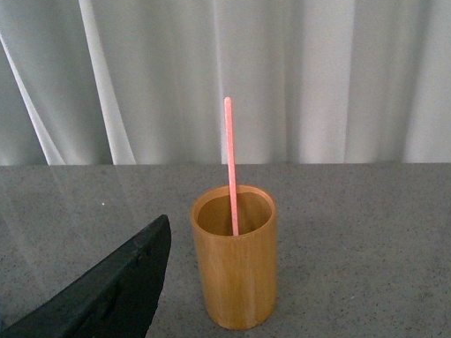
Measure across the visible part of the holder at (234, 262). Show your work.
Physical span ≈ 7.6 cm
Edges: (198, 258), (276, 256)
Apparent span = √((276 − 198)² + (258 − 256)²) = 78 px
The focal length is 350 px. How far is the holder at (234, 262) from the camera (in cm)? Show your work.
Distance = focal length × physical span ÷ apparent span = 350 × 7.6 ÷ 78 = 34.1 cm
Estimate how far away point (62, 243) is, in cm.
48.4
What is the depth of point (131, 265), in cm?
7.9
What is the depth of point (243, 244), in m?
0.312
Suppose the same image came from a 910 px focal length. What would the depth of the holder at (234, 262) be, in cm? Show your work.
Distance = focal length × physical span ÷ apparent span = 910 × 7.6 ÷ 78 = 88.7 cm
